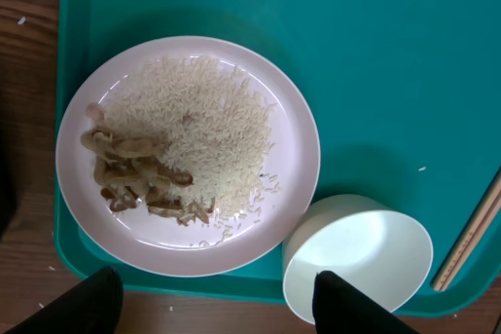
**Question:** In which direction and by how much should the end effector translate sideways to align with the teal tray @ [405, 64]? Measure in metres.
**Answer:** My estimate is 0.135 m to the right.

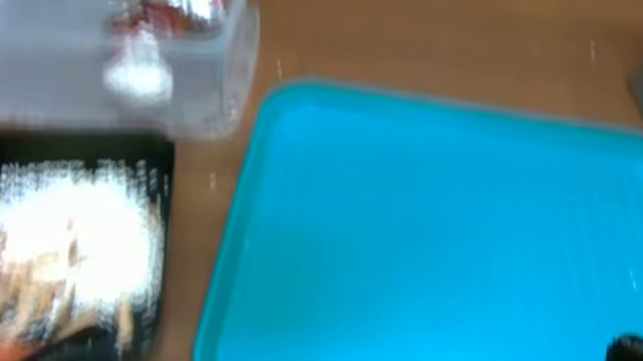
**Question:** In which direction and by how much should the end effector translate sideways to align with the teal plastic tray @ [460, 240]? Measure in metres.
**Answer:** My estimate is 0.082 m to the right.

